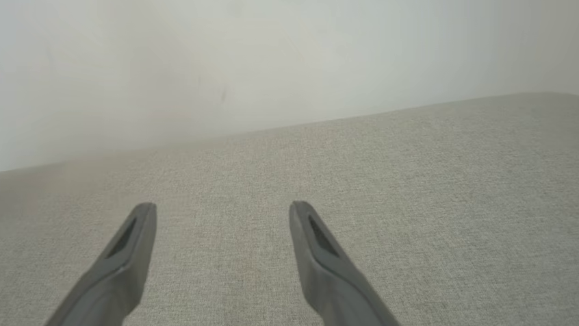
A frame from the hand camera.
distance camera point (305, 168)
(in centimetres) 31.5 centimeters
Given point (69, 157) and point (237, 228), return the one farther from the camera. Point (69, 157)
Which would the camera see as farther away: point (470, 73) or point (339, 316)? Point (470, 73)
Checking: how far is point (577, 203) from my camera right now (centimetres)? 25.6 centimeters
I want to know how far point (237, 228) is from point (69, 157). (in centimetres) 48.3 centimeters
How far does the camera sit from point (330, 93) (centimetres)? 54.1 centimeters
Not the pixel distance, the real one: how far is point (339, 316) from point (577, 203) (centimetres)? 25.8 centimeters
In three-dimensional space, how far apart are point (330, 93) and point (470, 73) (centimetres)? 20.0 centimeters
